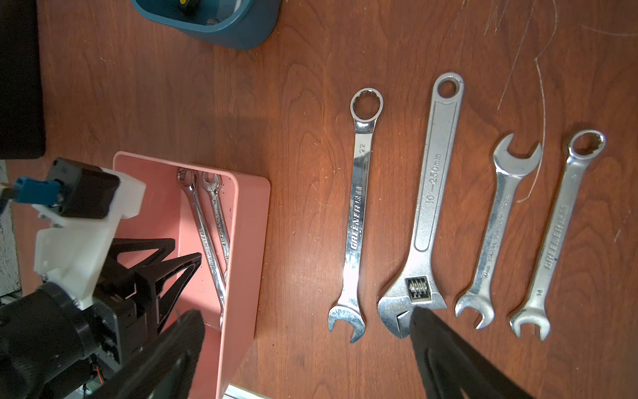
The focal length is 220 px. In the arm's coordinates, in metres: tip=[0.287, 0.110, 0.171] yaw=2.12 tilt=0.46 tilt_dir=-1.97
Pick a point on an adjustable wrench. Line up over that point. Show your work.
Adjustable wrench: at (428, 213)
Where the gripper would land: (353, 235)
Error right in the image ≈ 0.072 m
Error up in the image ≈ 0.025 m
Image right, in the arm's axes = (cos(yaw), sin(yaw)) = (cos(2.12), sin(2.12)) = (-0.522, 0.853)
Image up, in the arm's axes = (-sin(yaw), cos(yaw)) = (-0.853, -0.522)
Move = error right × image right + error up × image up = 0.072 × (-0.522, 0.853) + 0.025 × (-0.853, -0.522) = (-0.059, 0.048) m
New position = tip + move = (0.287, 0.110) + (-0.059, 0.048) = (0.228, 0.158) m
Length of the move = √((-0.059)² + 0.048²) = 0.076 m
Lined up to begin with (within 0.02 m)? 0.076 ≥ 0.02, so no
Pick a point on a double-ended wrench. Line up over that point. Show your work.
Double-ended wrench: at (497, 227)
Where the gripper would land: (353, 235)
Error right in the image ≈ 0.132 m
Error up in the image ≈ 0.016 m
Image right, in the arm's axes = (cos(yaw), sin(yaw)) = (cos(2.12), sin(2.12)) = (-0.522, 0.853)
Image up, in the arm's axes = (-sin(yaw), cos(yaw)) = (-0.853, -0.522)
Move = error right × image right + error up × image up = 0.132 × (-0.522, 0.853) + 0.016 × (-0.853, -0.522) = (-0.083, 0.104) m
New position = tip + move = (0.287, 0.110) + (-0.083, 0.104) = (0.204, 0.214) m
Length of the move = √((-0.083)² + 0.104²) = 0.133 m
Lined up to begin with (within 0.02 m)? 0.133 ≥ 0.02, so no
